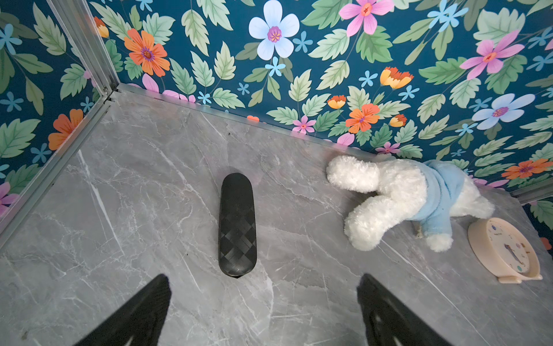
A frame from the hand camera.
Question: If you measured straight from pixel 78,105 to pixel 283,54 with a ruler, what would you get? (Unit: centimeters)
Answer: ~42.3 cm

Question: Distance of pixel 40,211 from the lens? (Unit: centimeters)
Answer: I'd estimate 29.2 cm.

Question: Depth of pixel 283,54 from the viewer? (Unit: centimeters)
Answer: 36.1 cm, roughly.

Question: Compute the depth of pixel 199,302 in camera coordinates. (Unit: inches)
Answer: 11.2 in, roughly.

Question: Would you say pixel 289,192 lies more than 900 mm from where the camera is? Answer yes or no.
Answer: No

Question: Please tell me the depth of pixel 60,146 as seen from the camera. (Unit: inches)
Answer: About 14.8 in from the camera.

